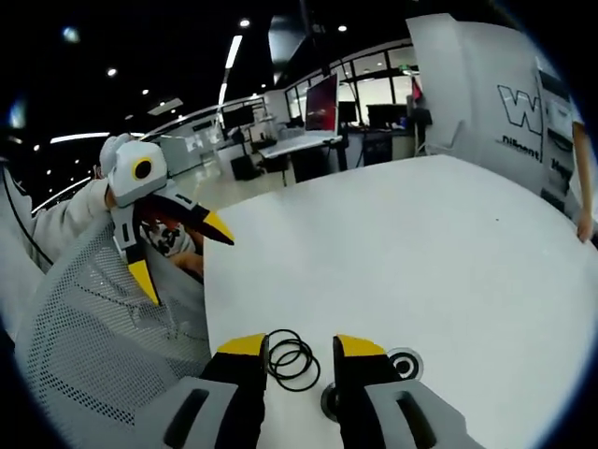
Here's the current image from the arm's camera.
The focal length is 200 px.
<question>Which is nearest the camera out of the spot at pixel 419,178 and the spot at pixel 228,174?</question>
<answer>the spot at pixel 419,178</answer>
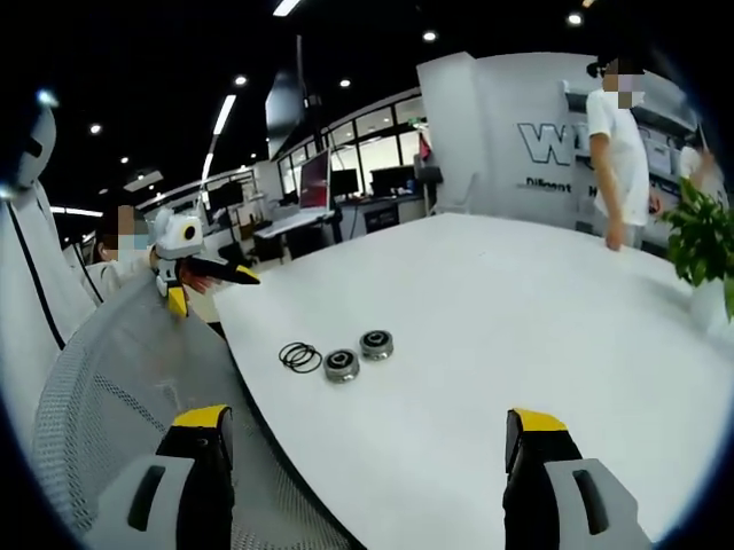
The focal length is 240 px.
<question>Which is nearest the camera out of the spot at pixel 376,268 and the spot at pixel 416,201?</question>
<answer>the spot at pixel 376,268</answer>
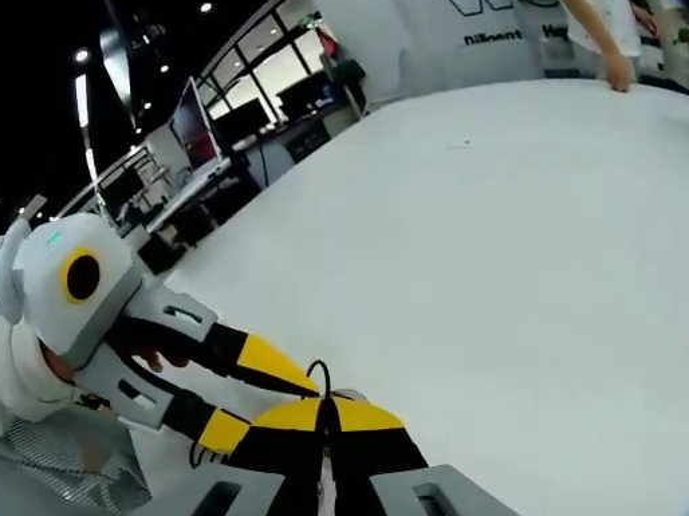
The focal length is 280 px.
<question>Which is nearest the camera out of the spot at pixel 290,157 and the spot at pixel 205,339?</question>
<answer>the spot at pixel 205,339</answer>
